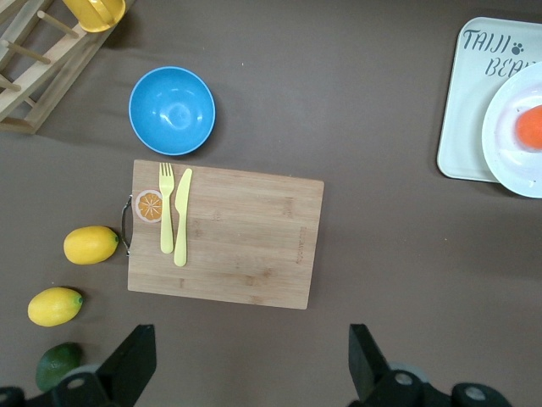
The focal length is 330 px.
| dist the surface at (523, 108) to the surface at (139, 21) (cm) | 67 |
| point-to-point distance the surface at (360, 136)–the surface at (280, 136) (cm) | 14 |
| camera distance the surface at (269, 343) minus the surface at (139, 21) (cm) | 9 |
| true distance the surface at (229, 324) to the surface at (413, 89) (cm) | 54 |
